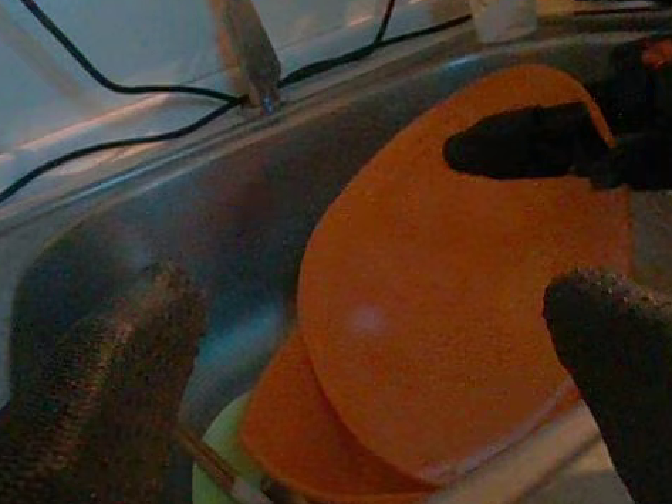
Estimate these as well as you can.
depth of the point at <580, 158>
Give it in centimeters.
approx. 24 cm
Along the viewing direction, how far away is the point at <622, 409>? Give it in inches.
approx. 3 in
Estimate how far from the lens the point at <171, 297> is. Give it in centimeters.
approx. 9 cm
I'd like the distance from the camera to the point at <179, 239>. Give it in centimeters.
approx. 44 cm
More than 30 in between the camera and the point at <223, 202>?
no
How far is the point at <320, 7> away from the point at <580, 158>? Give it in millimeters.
approx. 391 mm
